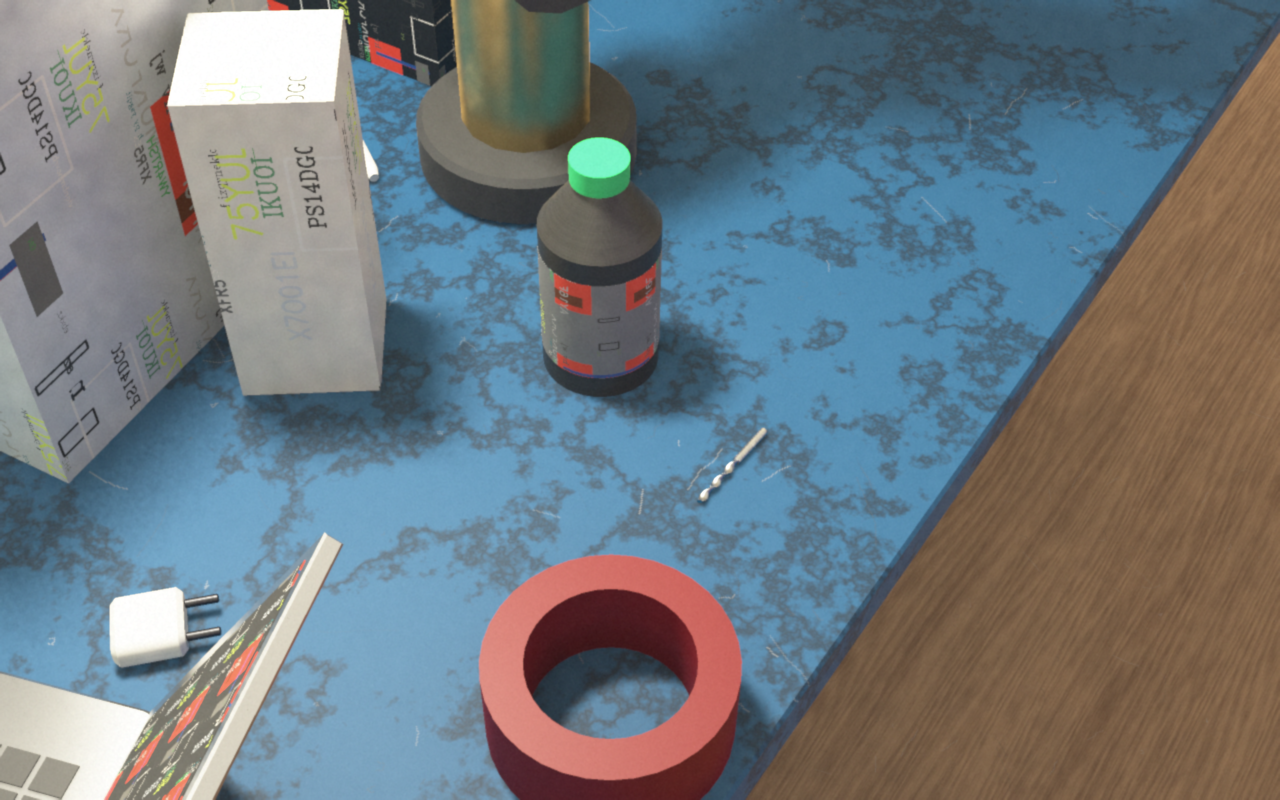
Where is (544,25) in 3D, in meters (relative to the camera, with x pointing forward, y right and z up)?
(0.872, -0.052, 0.206)

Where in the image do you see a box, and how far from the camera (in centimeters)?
(282, 197), 75.0 centimeters

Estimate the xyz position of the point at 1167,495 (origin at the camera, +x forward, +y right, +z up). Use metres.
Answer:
(1.660, 0.551, -0.100)

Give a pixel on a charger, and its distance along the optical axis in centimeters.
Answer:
(154, 626), 73.5 centimeters

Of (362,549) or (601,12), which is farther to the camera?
(601,12)

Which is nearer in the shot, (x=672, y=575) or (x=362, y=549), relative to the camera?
(x=672, y=575)

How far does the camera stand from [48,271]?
73.7 centimetres

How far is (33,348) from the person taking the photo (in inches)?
29.42

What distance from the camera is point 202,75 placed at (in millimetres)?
720

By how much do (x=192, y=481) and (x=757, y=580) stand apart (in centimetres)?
29.2

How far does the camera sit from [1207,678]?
151.2 cm

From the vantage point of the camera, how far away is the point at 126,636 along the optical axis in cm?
73.1

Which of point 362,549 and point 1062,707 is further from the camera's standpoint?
point 1062,707

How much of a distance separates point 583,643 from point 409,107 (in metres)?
0.426

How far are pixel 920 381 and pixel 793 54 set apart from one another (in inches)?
11.79

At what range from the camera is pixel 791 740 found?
1462 mm

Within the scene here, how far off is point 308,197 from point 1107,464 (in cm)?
115.3

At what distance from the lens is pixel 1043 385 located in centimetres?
176.1

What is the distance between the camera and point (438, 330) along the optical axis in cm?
88.6
